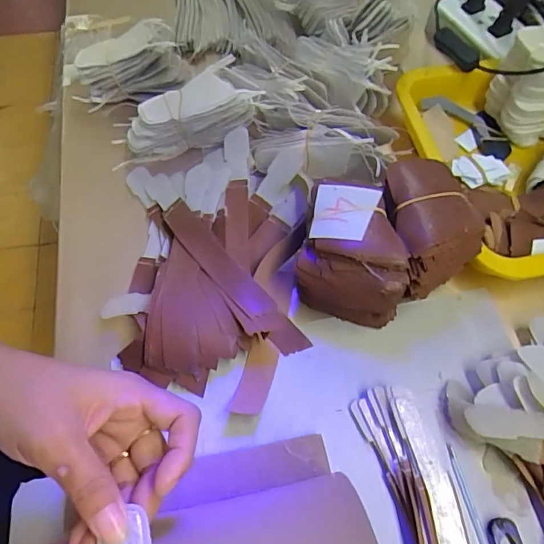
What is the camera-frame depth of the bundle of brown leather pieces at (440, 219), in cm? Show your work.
Edges: (411, 156), (444, 283)
Actual size across the view ≈ 11.1 cm
Size in pixels = √((444 − 411)² + (283 − 156)²) = 131 px
Focal length ≈ 450 px
Depth = focal length × actual size / size in pixels = 450 × 11.1 / 131 = 38.1 cm
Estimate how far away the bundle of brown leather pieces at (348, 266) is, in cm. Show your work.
Edges: (381, 198), (380, 327)
Actual size across the view ≈ 10.6 cm
Size in pixels = √((381 − 380)² + (327 − 198)²) = 129 px
Depth = focal length × actual size / size in pixels = 450 × 10.6 / 129 = 37.0 cm
